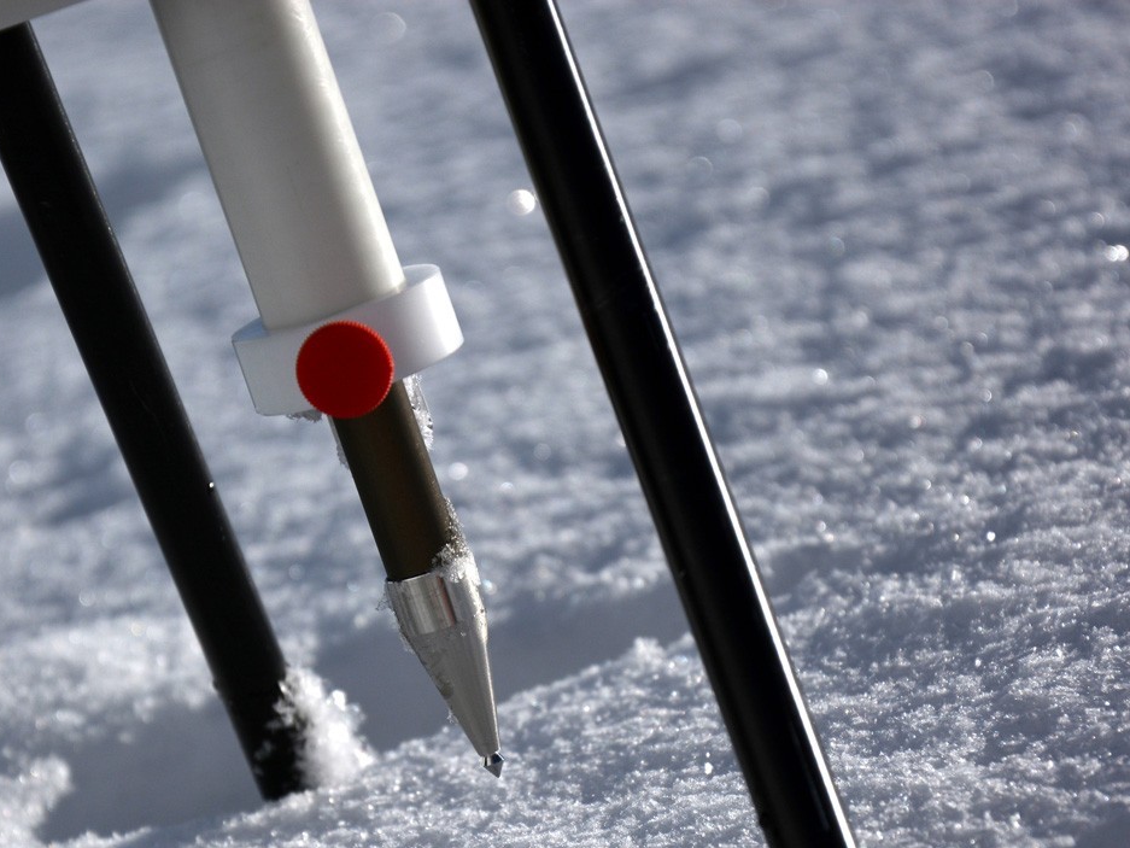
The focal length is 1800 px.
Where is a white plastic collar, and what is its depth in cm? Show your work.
Pixel: (388, 317)
Endpoints: (246, 375), (452, 306)
Apparent span = √((452 - 246)² + (375 - 306)²) = 217 px
Actual span ≈ 5.4 cm
Distance = focal length × actual span / apparent span = 1800 × 5.4 / 217 = 44.8 cm
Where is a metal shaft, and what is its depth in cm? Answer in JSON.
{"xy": [135, 395], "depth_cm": 55.9}
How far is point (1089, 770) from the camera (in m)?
0.47
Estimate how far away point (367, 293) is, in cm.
44.3
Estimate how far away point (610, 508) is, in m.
0.75
